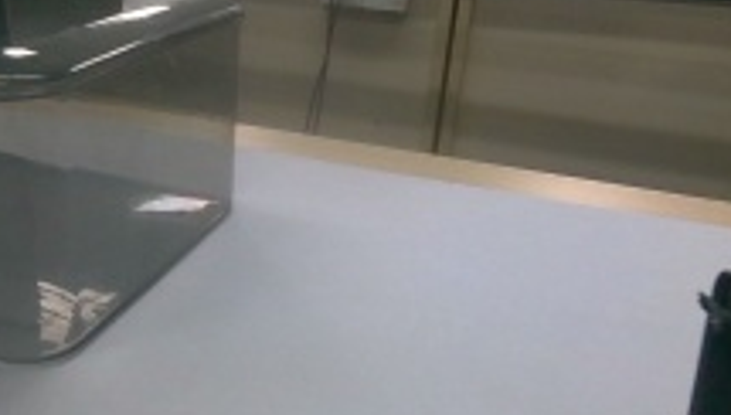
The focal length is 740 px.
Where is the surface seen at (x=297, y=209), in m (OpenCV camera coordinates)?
(-0.035, 0.001, 0.377)

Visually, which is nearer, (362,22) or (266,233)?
(266,233)

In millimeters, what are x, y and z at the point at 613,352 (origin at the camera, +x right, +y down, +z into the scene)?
(91, 54, 286)

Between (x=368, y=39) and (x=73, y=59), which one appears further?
(x=368, y=39)

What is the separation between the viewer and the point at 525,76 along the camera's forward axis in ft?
4.96

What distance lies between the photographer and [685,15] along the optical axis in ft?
4.59

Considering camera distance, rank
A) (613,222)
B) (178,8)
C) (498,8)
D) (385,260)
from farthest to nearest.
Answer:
(498,8)
(613,222)
(385,260)
(178,8)

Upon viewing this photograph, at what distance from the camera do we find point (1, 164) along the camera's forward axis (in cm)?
21.2

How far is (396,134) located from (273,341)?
4.429ft

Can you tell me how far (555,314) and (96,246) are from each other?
7.16 inches

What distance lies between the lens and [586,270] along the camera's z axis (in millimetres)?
346

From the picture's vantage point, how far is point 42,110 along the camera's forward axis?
0.21 metres

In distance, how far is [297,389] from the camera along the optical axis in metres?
0.24

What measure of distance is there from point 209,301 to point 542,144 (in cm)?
134.3

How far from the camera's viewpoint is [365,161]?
1.718ft

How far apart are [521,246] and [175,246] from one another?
16.3cm

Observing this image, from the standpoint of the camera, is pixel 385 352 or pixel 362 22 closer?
pixel 385 352

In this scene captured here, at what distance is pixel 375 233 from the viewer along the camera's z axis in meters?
0.36

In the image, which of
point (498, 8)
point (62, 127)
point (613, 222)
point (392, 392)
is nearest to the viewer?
point (62, 127)

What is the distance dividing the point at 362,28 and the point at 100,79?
132.8 centimetres

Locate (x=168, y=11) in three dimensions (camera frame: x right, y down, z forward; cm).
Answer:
(-7.9, -7.8, 29.1)

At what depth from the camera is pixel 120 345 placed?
0.839 ft

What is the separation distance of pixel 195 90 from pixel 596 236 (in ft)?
0.68
